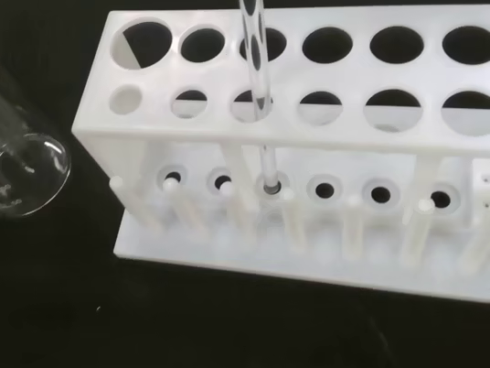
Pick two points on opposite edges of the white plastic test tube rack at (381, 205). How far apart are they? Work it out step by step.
Actual span ≈ 13.2 cm
Opposite edges: (281, 9), (281, 275)
Span in the image = 275 - 9 = 266 px
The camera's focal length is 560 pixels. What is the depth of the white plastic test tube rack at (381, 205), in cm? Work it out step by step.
Distance = focal length · actual span / span in the image = 560 · 13.2 / 266 = 27.8 cm
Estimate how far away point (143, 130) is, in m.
0.244
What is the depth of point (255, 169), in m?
0.292
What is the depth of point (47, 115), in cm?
37.4
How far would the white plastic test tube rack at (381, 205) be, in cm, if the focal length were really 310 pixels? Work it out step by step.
Distance = focal length · actual span / span in the image = 310 · 13.2 / 266 = 15.4 cm
